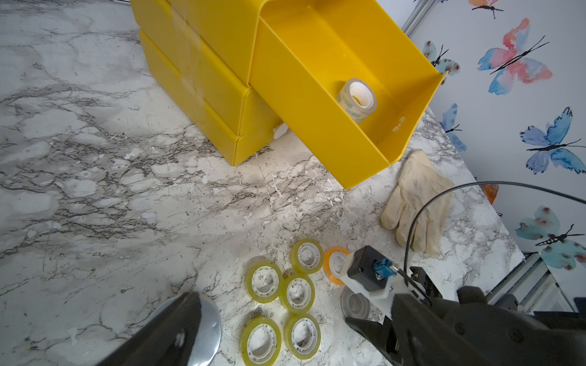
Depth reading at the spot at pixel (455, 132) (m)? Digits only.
0.657

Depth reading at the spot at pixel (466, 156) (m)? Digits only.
0.643

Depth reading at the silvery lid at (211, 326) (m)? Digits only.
0.172

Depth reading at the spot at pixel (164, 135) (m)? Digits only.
0.310

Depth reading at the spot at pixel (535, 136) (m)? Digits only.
0.511

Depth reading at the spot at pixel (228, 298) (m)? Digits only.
0.258

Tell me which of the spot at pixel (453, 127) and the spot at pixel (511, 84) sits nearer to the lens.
spot at pixel (511, 84)

